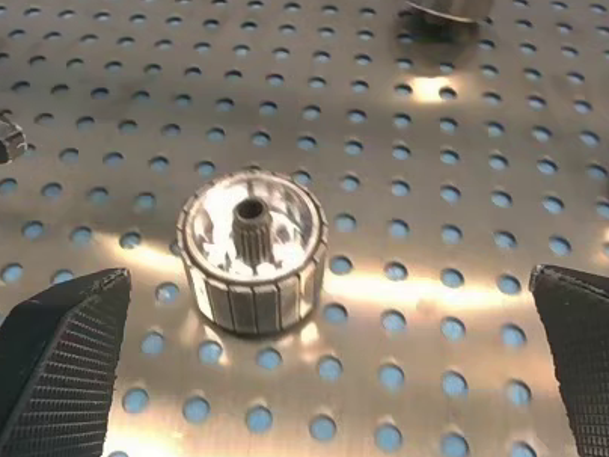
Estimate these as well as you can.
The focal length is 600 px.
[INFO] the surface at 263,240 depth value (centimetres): 15.4
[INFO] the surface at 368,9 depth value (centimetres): 27.3
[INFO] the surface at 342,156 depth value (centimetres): 21.5
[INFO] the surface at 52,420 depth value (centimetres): 6.9
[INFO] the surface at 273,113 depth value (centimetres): 22.7
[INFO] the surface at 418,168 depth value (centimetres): 21.4
